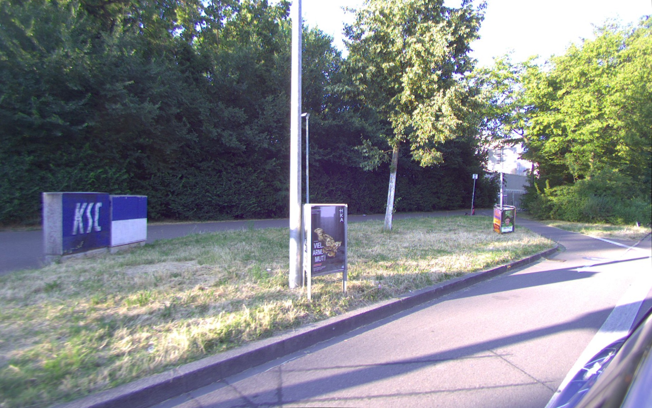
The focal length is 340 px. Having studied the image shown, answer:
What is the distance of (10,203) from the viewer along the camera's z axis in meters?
11.4

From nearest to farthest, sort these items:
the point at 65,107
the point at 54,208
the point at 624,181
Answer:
the point at 54,208, the point at 65,107, the point at 624,181

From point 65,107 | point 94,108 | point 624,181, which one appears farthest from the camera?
point 624,181

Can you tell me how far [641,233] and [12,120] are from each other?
75.7 ft

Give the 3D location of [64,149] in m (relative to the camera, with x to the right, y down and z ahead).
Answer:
(-9.49, -1.79, 12.43)

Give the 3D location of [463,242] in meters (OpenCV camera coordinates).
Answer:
(4.14, 1.18, 9.82)

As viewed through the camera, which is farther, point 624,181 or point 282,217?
point 624,181

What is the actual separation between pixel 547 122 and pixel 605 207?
5752mm

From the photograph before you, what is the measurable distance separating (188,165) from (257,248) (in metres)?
13.2

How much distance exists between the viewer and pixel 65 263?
6.08 meters

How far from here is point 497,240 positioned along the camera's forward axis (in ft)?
33.6

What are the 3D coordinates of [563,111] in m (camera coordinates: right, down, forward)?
(15.15, -5.33, 21.09)

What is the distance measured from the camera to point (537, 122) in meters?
21.4

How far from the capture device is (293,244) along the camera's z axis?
491 cm

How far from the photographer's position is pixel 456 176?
33.9 meters

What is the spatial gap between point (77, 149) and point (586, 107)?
1027 inches

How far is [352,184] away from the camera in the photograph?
22801 mm

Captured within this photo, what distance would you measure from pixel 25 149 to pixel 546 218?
2640cm

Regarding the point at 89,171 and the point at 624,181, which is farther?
the point at 624,181

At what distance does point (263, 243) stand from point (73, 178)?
899 centimetres

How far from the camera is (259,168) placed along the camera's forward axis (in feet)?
57.3

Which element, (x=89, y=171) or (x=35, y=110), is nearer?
(x=35, y=110)

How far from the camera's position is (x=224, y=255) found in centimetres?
671
